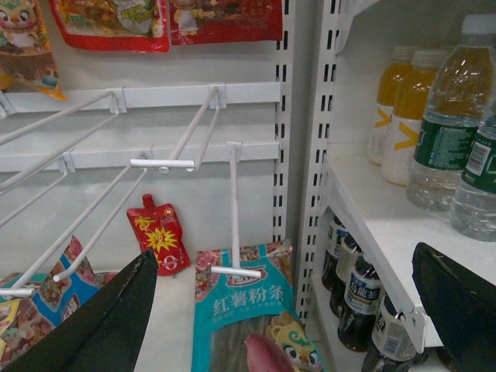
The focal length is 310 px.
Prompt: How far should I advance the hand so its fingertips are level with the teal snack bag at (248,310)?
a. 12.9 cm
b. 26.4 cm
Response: b

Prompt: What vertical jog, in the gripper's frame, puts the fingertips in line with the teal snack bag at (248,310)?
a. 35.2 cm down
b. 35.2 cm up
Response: a

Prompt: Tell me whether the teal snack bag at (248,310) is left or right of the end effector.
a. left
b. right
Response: a

